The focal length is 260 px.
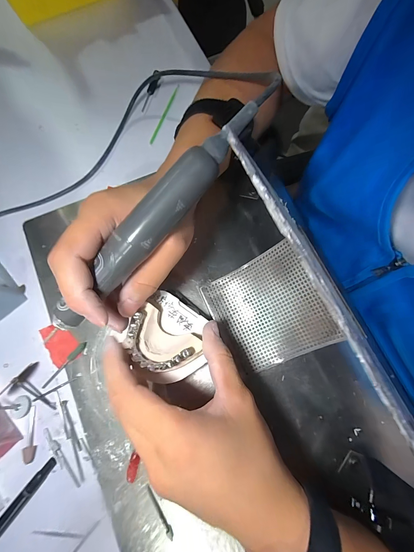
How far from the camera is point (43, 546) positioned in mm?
219

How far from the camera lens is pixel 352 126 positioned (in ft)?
0.778

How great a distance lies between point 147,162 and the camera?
12.33 inches

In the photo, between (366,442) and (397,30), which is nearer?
(397,30)

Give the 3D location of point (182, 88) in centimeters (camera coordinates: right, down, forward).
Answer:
(-3.2, -24.4, 33.2)

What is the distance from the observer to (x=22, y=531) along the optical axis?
0.221 m

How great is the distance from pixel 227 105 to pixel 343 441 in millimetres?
338

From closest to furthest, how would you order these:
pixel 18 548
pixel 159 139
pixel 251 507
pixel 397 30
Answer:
pixel 251 507 → pixel 397 30 → pixel 18 548 → pixel 159 139

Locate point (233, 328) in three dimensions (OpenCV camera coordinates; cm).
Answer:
(2.6, 5.2, 25.5)

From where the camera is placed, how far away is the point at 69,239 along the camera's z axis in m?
0.153

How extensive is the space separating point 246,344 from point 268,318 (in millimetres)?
34

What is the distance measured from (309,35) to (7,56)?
0.395 m

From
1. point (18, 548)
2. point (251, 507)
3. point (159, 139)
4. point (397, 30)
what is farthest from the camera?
point (159, 139)

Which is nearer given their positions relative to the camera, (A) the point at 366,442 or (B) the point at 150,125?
(A) the point at 366,442

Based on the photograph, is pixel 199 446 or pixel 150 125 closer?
pixel 199 446

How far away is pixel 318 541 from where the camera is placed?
145 millimetres

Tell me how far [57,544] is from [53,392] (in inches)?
4.71

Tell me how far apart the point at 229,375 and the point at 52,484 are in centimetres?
19.1

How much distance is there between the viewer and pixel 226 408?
17.5 cm

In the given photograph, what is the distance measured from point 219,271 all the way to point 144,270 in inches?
4.16

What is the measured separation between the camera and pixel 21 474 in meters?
0.229

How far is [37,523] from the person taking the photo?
223 mm

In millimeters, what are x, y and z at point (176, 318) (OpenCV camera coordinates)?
(-28, 39, 233)
